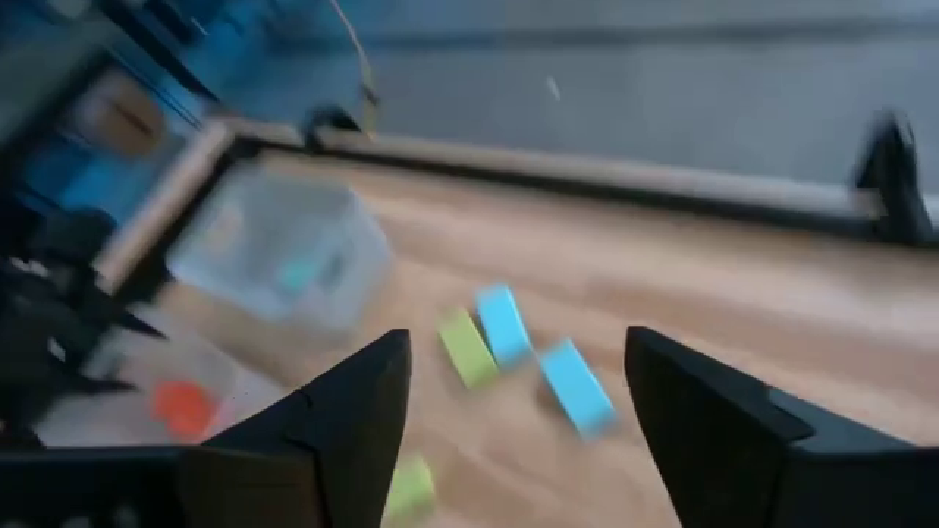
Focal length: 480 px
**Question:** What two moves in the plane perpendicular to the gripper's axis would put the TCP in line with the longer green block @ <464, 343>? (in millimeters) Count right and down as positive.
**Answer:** -23, 141

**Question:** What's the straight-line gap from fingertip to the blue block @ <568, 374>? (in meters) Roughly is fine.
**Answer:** 0.25

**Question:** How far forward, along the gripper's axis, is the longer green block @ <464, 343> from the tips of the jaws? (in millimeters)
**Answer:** 247

